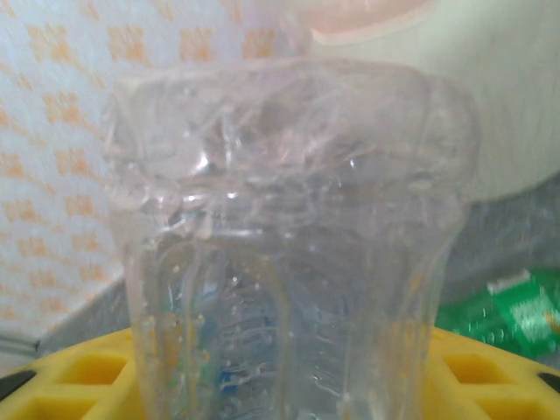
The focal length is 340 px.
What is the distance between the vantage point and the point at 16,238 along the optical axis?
630 mm

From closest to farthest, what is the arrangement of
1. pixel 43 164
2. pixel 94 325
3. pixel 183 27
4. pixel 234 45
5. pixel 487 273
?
pixel 487 273 < pixel 183 27 < pixel 234 45 < pixel 43 164 < pixel 94 325

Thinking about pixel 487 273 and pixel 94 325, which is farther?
pixel 94 325

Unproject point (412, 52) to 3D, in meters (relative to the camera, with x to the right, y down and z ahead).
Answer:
(0.084, -0.100, 0.220)

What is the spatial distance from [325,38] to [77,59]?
0.401 metres

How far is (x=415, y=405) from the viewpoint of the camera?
0.074 metres

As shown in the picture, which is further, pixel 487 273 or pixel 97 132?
pixel 97 132

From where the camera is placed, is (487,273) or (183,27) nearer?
(487,273)

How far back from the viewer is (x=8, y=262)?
0.662 metres

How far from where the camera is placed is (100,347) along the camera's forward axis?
0.073m

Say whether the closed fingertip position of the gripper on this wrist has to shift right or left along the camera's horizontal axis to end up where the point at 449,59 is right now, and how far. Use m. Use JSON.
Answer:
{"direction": "right", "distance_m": 0.108}

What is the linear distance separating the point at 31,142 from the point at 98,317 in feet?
1.211

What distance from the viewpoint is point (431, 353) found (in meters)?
0.072

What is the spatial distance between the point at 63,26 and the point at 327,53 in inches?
15.36

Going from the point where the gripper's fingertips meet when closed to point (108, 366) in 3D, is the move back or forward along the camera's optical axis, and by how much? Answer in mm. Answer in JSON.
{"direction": "back", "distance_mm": 23}

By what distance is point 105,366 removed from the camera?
0.071 meters

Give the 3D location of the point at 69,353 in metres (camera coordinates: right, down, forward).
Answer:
(-0.045, 0.031, 0.070)

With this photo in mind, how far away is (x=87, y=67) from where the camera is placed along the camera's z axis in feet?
1.578

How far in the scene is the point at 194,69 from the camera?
0.522 meters

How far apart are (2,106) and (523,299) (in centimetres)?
66.2

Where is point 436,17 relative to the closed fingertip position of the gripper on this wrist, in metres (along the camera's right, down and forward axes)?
(0.088, -0.145, 0.104)

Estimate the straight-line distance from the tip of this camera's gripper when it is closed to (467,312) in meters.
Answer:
0.238

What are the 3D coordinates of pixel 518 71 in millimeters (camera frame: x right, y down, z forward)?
(159, -92, 229)

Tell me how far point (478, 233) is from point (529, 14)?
0.719 feet

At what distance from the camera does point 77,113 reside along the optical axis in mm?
518

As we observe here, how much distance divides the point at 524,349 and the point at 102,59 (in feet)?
1.910

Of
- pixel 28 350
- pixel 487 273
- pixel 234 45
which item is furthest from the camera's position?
pixel 28 350
